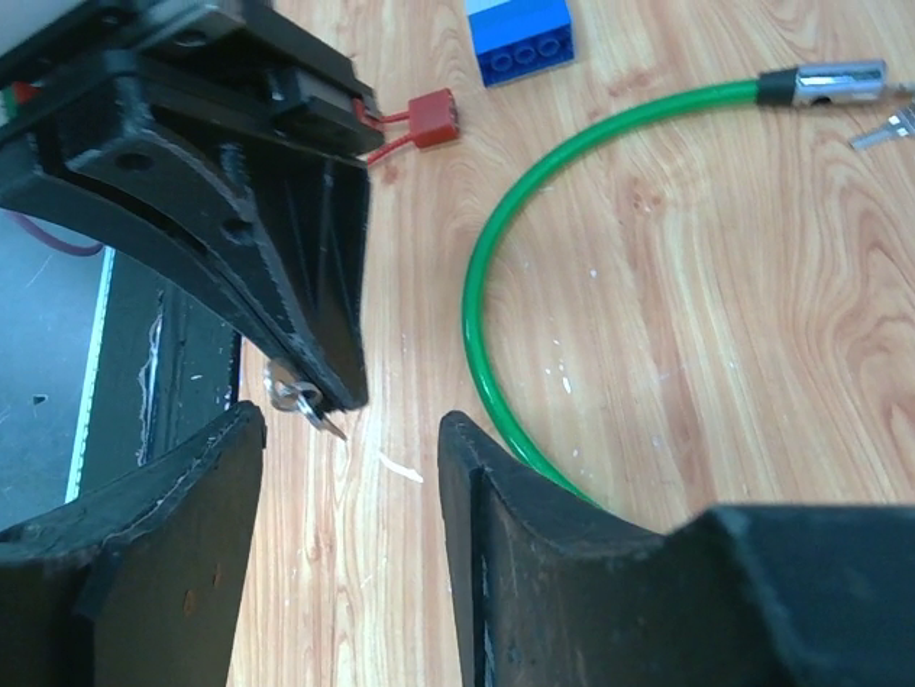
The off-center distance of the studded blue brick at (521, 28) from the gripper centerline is 10 centimeters right.
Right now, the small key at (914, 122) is 38 centimeters from the gripper tips.
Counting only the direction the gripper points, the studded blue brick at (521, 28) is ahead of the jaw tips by 34 centimeters.
